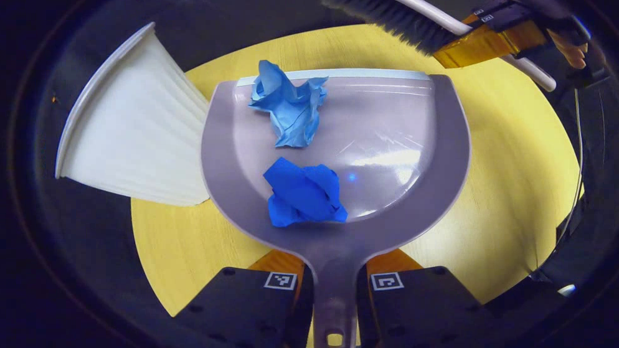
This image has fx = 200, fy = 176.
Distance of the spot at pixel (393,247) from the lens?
The spot at pixel (393,247) sits about 10.0 cm away.
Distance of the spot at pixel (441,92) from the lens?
The spot at pixel (441,92) sits about 12.1 cm away.
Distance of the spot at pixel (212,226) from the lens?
The spot at pixel (212,226) sits about 17.4 cm away.
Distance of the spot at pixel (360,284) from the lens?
The spot at pixel (360,284) sits about 8.2 cm away.
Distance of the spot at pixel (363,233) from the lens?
The spot at pixel (363,233) sits about 12.1 cm away.
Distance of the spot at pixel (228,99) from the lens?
The spot at pixel (228,99) sits about 14.9 cm away.
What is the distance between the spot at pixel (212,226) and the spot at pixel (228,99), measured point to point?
About 13.4 cm apart.
